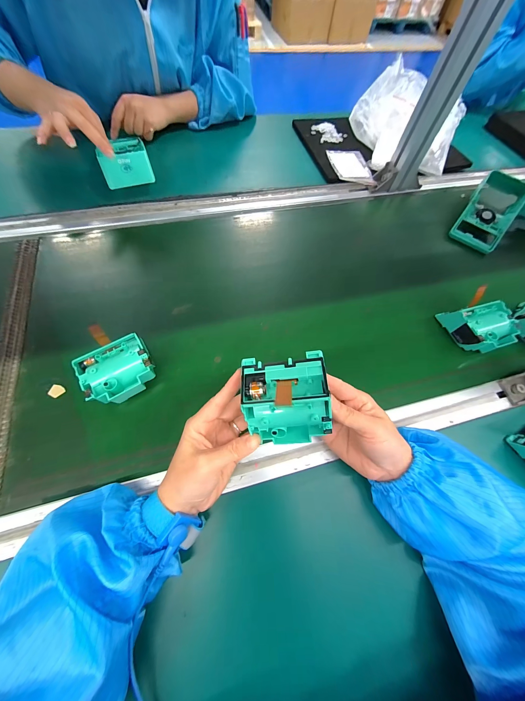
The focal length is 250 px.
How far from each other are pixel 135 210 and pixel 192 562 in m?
0.601

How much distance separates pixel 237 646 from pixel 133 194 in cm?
74.4

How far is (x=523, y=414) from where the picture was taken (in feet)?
1.080

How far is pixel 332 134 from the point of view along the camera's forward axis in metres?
0.582

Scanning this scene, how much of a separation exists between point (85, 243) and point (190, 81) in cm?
43.5

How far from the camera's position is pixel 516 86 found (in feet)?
2.495

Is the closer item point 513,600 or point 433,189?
point 513,600

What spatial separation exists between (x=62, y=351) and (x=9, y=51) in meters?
0.493

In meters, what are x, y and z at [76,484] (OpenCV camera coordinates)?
(-0.194, 0.140, 0.262)

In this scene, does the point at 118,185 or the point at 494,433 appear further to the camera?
the point at 118,185

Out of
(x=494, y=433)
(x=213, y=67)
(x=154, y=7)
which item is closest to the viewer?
(x=494, y=433)

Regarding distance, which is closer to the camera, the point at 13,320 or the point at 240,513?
the point at 13,320

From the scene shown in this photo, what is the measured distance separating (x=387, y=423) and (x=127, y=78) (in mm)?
745

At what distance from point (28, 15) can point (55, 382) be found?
1.962 ft

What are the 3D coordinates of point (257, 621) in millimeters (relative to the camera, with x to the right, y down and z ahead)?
(-7, 411, 380)

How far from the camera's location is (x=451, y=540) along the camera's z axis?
8.43 inches

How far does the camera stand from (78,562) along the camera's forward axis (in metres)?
0.190

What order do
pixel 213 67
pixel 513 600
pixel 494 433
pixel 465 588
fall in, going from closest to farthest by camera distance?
pixel 513 600
pixel 465 588
pixel 494 433
pixel 213 67

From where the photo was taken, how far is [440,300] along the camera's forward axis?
398 mm

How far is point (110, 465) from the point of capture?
10.68 inches

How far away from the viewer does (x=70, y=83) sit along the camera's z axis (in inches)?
18.86

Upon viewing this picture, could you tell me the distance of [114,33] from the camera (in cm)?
43.6

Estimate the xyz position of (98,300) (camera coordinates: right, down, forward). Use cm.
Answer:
(-24.3, -7.3, 37.1)
